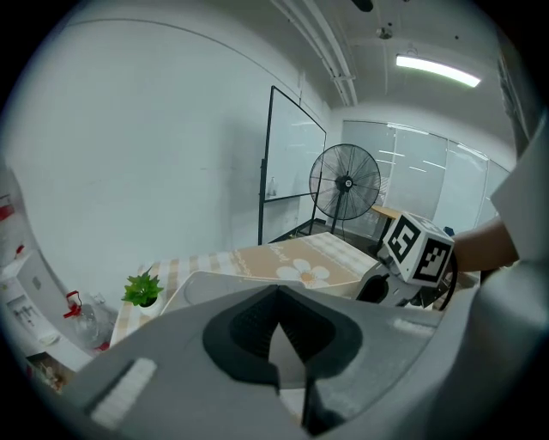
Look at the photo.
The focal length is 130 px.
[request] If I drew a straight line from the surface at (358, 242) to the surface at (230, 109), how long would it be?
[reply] about 8.6 ft
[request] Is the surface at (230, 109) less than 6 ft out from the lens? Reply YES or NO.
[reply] YES
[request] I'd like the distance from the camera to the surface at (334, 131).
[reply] about 7.2 ft
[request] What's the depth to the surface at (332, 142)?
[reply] about 7.5 ft
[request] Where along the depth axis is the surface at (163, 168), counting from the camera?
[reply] about 2.0 ft
